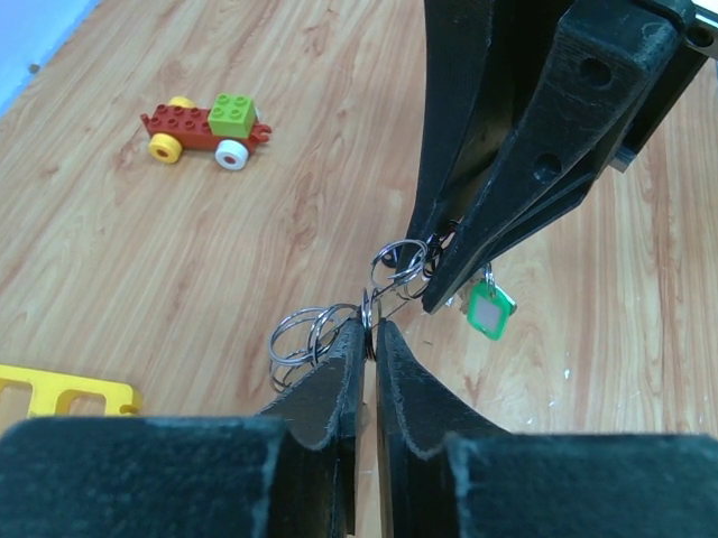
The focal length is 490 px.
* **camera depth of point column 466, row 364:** 355mm
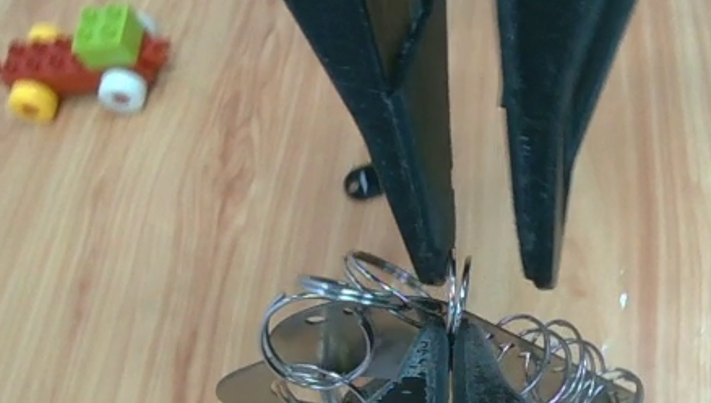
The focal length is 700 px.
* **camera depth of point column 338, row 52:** 125mm
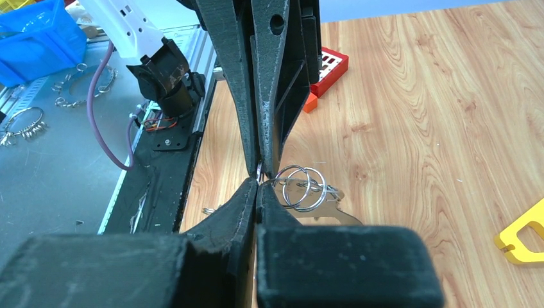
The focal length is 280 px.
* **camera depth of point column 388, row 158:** 427mm
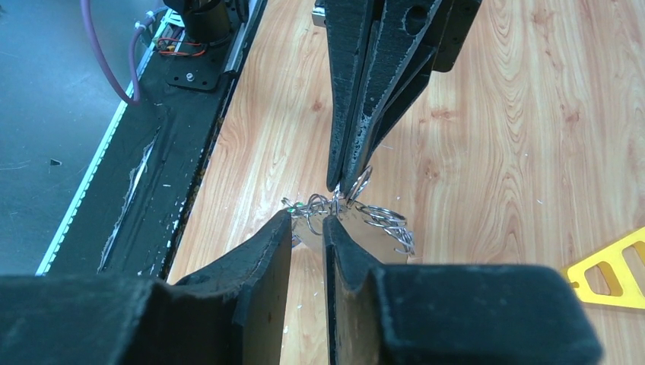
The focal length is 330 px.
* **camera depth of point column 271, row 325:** 98mm
